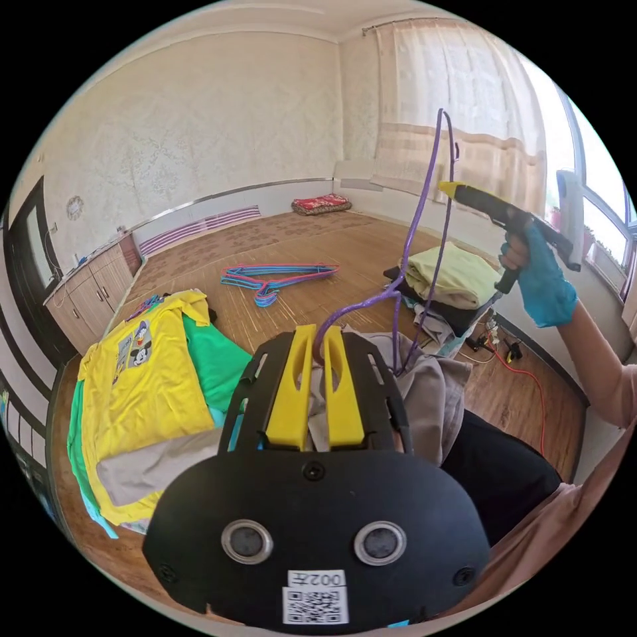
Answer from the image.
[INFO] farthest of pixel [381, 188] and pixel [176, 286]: pixel [381, 188]
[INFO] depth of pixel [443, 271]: 0.422m
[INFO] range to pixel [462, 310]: 0.392m
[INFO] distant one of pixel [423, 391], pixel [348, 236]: pixel [348, 236]
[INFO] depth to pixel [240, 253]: 0.985m
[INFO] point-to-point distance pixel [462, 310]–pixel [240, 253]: 1.081m
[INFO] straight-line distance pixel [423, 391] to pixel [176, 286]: 1.076m
